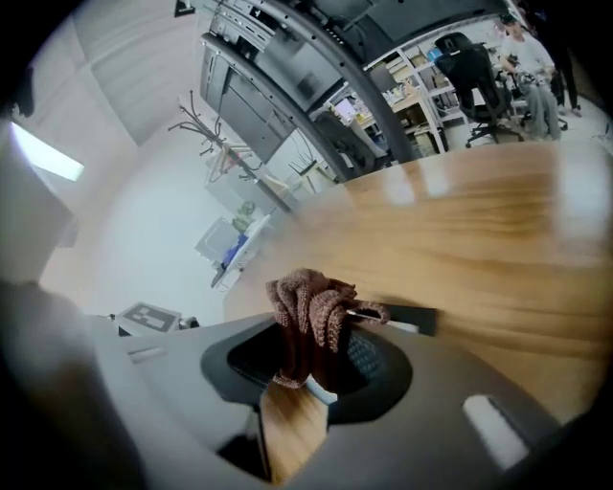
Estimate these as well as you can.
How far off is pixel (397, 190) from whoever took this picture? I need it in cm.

23.9

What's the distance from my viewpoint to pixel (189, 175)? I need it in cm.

142.1

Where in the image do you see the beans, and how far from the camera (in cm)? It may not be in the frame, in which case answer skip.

skip

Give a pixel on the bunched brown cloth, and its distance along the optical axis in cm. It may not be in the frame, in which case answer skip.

(311, 307), 8.2 centimeters

